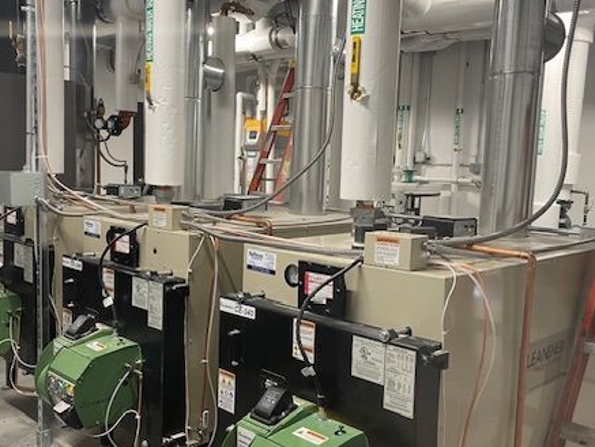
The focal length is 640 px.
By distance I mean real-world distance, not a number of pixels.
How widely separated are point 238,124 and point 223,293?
536 cm

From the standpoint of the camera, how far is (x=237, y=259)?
2219 millimetres

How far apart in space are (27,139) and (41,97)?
0.59ft

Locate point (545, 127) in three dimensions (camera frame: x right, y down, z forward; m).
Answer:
(1.67, -0.65, 4.38)

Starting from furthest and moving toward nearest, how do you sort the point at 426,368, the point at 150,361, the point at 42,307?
the point at 42,307, the point at 150,361, the point at 426,368

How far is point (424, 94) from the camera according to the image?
255 inches

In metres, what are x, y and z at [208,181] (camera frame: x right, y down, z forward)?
(-0.51, -0.24, 3.68)

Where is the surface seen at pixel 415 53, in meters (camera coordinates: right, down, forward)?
(1.17, -1.67, 6.43)

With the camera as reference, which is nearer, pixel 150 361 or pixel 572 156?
pixel 150 361

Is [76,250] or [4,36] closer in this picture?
[76,250]

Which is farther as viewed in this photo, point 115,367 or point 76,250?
point 76,250

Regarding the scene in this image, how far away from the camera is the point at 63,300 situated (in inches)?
105

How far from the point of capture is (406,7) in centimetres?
400

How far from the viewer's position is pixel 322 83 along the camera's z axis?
2.96 metres

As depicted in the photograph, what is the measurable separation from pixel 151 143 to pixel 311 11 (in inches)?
41.5

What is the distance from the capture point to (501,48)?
85.5 inches

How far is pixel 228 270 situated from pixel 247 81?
6.46 m

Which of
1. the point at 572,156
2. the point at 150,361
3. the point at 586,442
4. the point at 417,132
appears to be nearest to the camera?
the point at 586,442

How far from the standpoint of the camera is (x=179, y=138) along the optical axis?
2.43 meters

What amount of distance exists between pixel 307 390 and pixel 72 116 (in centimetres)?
310

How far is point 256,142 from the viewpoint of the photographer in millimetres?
6697

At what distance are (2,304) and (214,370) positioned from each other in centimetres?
121

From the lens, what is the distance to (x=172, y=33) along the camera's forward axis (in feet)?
7.86
